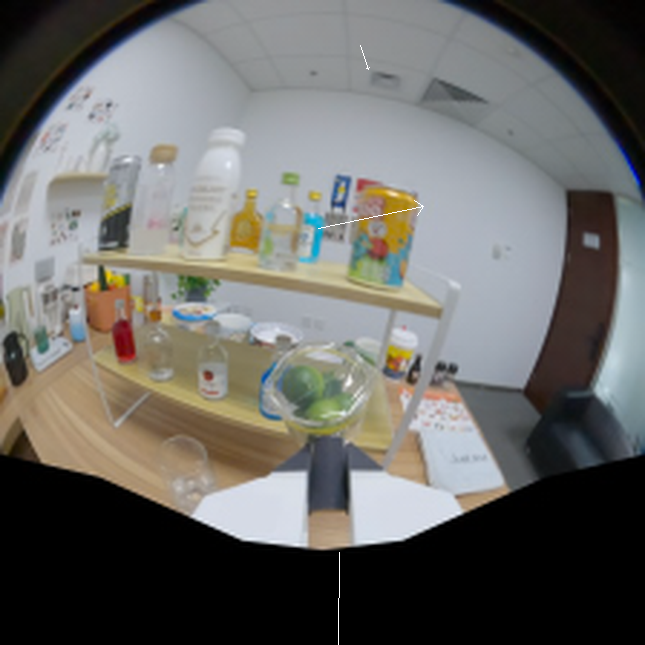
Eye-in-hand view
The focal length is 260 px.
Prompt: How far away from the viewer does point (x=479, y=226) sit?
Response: approximately 175.4 cm

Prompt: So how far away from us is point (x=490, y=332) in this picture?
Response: approximately 203.6 cm

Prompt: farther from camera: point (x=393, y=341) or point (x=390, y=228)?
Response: point (x=393, y=341)

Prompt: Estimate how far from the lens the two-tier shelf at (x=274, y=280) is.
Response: approximately 20.8 cm

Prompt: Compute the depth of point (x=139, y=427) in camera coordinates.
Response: approximately 36.0 cm

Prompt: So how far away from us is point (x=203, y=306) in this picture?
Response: approximately 73.8 cm

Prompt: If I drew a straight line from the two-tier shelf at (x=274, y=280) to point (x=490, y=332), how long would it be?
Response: approximately 247.3 cm

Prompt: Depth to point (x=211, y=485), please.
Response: approximately 22.3 cm

